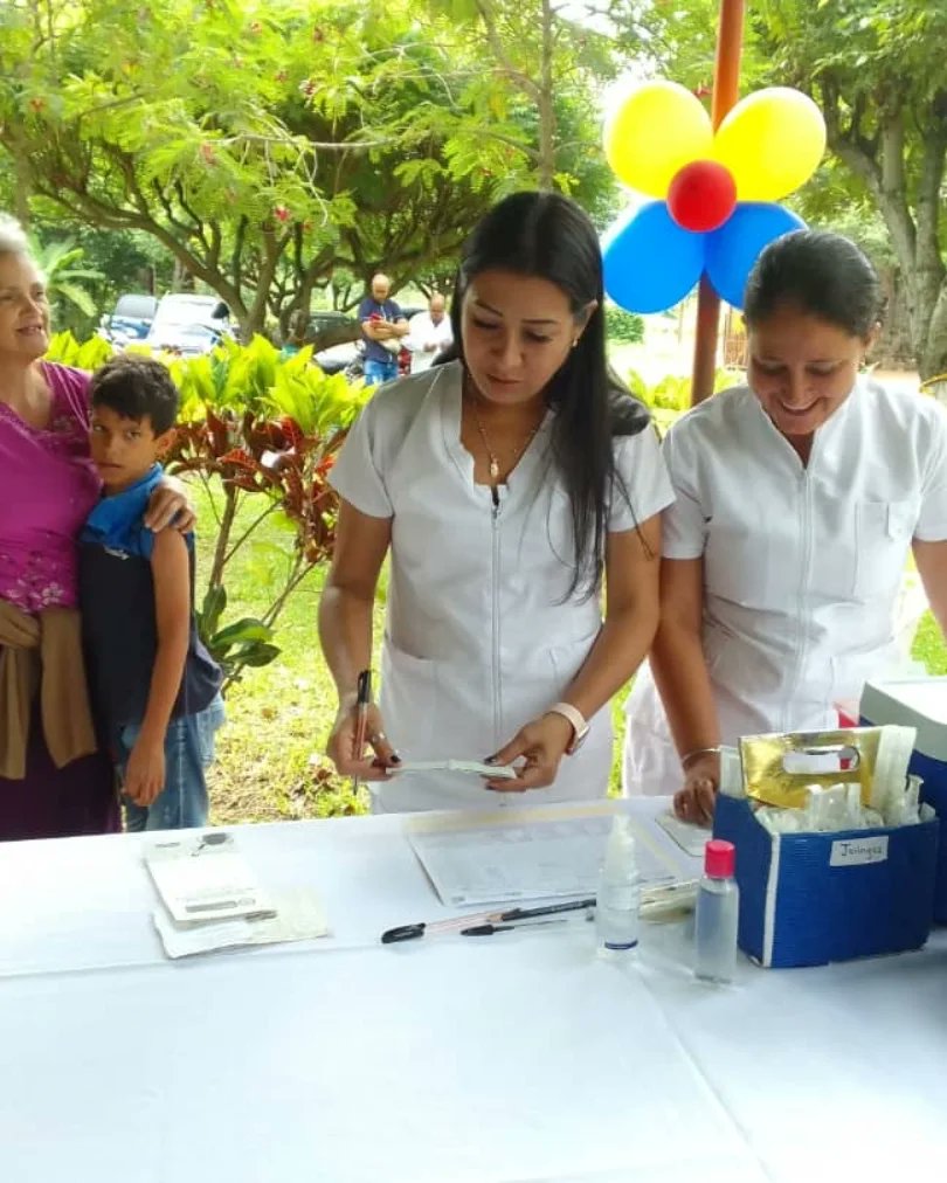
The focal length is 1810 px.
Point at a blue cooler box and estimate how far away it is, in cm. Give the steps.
Pixel: (830, 890)
Edge pixels: (738, 880), (932, 897)
Size in pixels = sqrt((932 - 738)^2 + (897 - 880)^2) = 195 px
Physical size ≈ 18.4 cm
Depth = focal length * physical size / size in pixels = 1810 * 18.4 / 195 = 170.8 cm
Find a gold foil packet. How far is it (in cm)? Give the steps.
Pixel: (808, 763)
Edge pixels: (744, 773), (877, 754)
Size in pixels = sqrt((877 - 744)^2 + (773 - 754)^2) = 134 px
Physical size ≈ 13.0 cm
Depth = focal length * physical size / size in pixels = 1810 * 13.0 / 134 = 175.6 cm
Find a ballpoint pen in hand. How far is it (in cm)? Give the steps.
Pixel: (361, 717)
Edge pixels: (354, 791), (366, 670)
Size in pixels = sqrt((366 - 354)^2 + (791 - 670)^2) = 122 px
Physical size ≈ 13.4 cm
Depth = focal length * physical size / size in pixels = 1810 * 13.4 / 122 = 198.8 cm
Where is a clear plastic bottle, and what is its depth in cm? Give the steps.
Pixel: (718, 914)
Edge pixels: (714, 981), (720, 839)
Size in pixels = sqrt((720 - 714)^2 + (981 - 839)^2) = 142 px
Physical size ≈ 13.3 cm
Depth = focal length * physical size / size in pixels = 1810 * 13.3 / 142 = 169.5 cm
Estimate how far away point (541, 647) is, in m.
2.179
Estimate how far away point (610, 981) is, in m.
1.687
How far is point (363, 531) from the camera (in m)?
2.183
